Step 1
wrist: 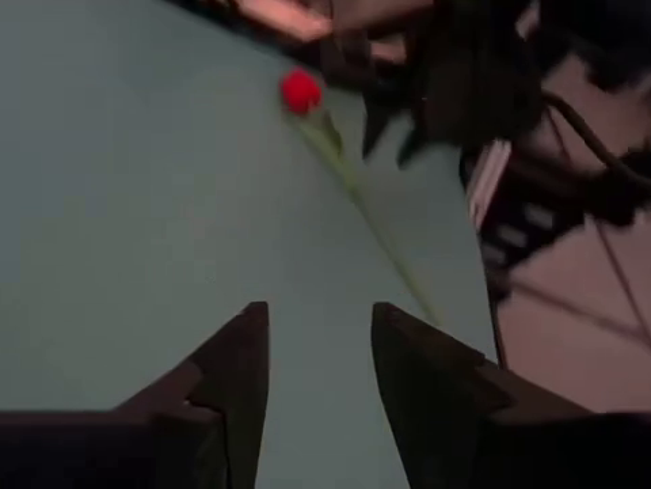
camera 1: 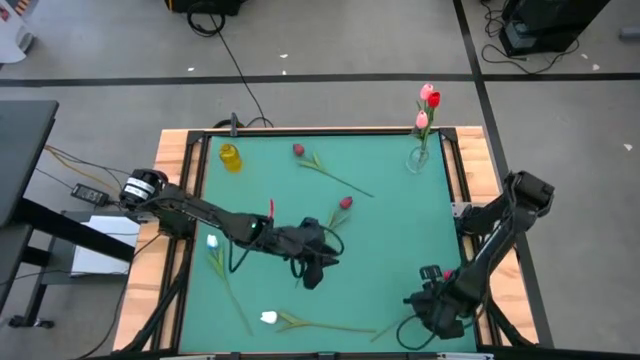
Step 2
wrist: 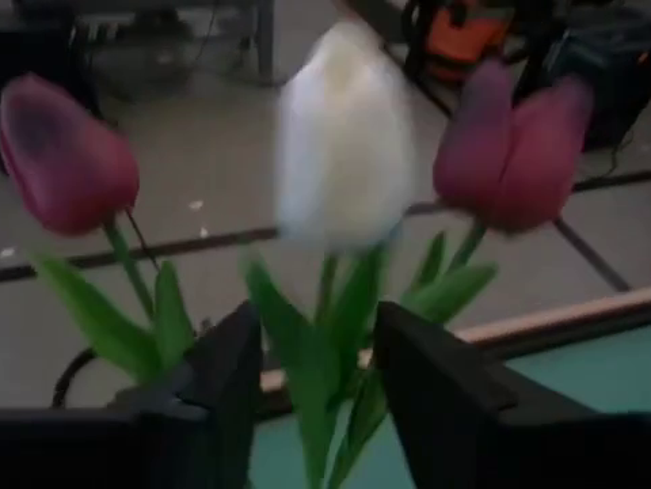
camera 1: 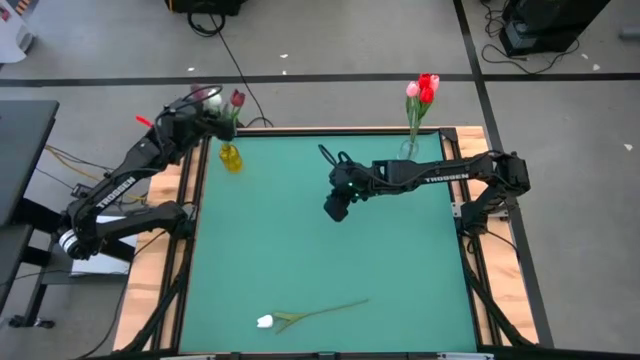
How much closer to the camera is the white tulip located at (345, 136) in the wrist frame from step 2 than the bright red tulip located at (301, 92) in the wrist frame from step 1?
323 mm
